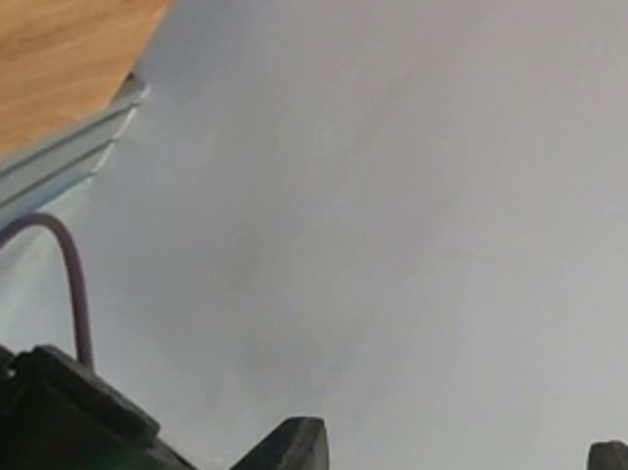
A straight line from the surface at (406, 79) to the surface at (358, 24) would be 2 inches long.
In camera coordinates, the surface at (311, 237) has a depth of 27 inches.
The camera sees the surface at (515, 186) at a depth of 26 inches.
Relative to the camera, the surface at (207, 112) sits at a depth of 27 inches.
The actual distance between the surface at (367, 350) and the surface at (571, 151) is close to 8 inches.
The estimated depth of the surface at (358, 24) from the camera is 25 inches.
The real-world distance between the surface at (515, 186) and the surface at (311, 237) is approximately 6 inches.
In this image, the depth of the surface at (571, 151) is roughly 25 inches.
